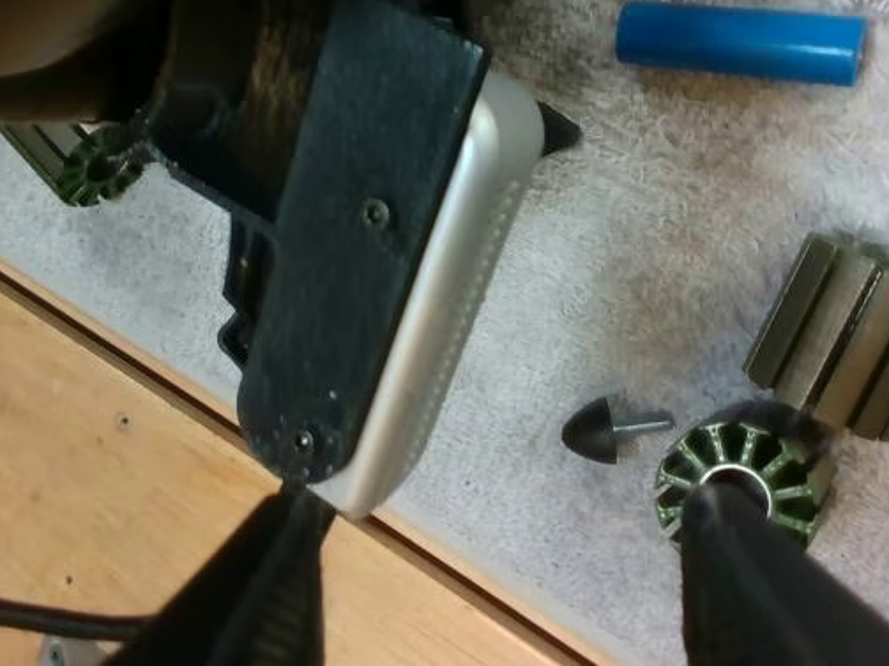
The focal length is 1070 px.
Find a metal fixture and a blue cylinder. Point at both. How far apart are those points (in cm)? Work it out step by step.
Metal fixture: pixel (852, 334), depth ≈ 26.0 cm
Blue cylinder: pixel (752, 43), depth ≈ 28.9 cm
Gap in the image plane ≈ 7.8 cm
Depth gap = 28.9 - 26.0 = 2.9 cm
Total distance = √(gap in the image plane² + depth gap²) = √(7.8² + 2.9²) = 8.3 cm
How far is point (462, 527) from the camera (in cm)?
34.5
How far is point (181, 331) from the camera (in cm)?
39.3
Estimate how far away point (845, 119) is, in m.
0.292
